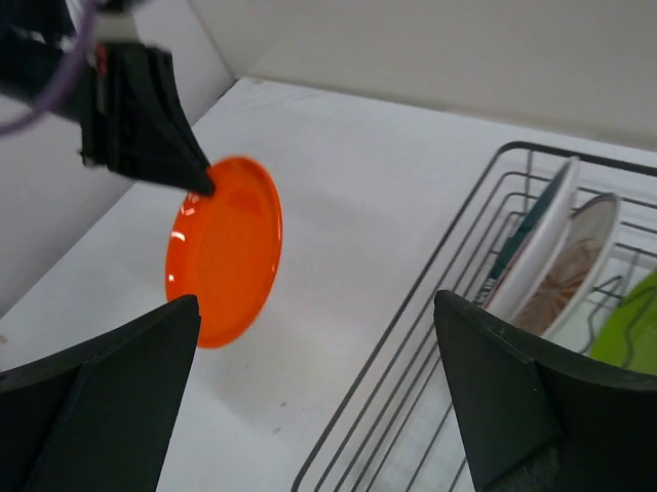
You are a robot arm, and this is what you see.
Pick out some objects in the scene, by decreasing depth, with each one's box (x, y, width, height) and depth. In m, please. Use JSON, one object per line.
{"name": "metal wire dish rack", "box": [293, 142, 364, 350], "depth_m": 0.404}
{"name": "green plate", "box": [590, 271, 67, 104], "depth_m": 0.327}
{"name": "white plate", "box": [511, 194, 110, 145], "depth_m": 0.282}
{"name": "white plate", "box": [484, 157, 96, 164], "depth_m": 0.263}

